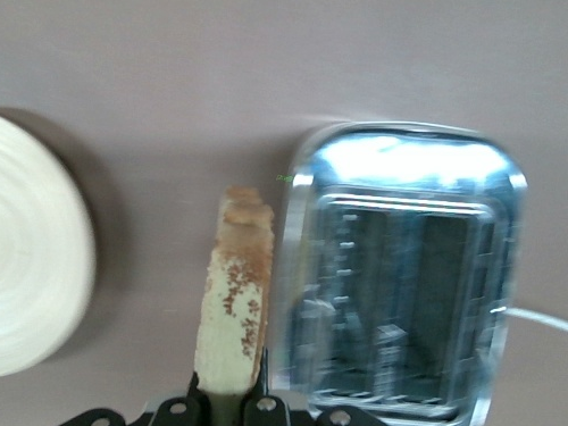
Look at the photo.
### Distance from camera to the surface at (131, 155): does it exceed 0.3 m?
yes

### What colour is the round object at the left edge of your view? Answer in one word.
White

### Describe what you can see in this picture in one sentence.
A black gripper is holding a slice of bread above a light surface, with a shiny silver toaster on the right and part of a round white plate on the left.

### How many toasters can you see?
Just one

